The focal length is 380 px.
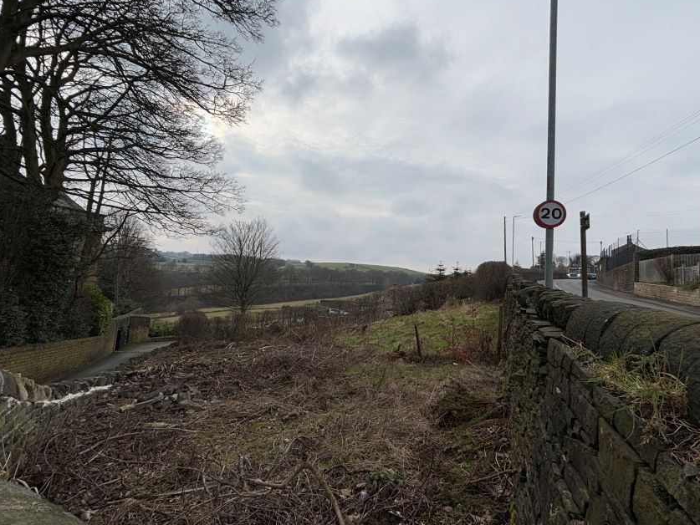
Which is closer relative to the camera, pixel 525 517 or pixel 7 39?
pixel 525 517

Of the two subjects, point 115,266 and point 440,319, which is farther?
point 115,266

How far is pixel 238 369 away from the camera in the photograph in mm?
10564

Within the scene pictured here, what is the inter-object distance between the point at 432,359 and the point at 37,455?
28.4 ft

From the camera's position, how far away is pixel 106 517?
3789 millimetres

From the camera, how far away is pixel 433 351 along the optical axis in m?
11.4

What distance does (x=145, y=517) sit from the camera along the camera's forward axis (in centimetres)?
376

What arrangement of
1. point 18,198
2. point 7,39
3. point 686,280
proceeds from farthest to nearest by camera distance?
point 686,280
point 18,198
point 7,39

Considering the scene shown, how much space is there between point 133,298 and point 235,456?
30660mm

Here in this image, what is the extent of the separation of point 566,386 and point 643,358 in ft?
2.76

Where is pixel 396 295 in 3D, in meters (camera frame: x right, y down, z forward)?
(2.58, 1.78, 20.31)

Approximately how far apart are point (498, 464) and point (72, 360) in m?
12.7

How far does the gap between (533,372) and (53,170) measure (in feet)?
42.4

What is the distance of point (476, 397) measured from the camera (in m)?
6.65

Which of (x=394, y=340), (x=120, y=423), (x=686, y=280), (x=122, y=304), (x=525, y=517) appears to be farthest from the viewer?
(x=122, y=304)

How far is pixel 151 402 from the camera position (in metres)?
7.53

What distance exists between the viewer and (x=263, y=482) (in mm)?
3733

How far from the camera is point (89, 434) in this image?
579cm

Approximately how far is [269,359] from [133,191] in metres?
6.21

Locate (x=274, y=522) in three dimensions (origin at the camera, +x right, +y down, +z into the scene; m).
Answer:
(-0.64, 2.28, 3.43)

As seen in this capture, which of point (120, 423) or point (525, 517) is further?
point (120, 423)

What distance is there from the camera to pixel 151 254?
21.9m

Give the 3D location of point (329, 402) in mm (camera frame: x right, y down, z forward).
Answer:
(-372, 2724, 7508)
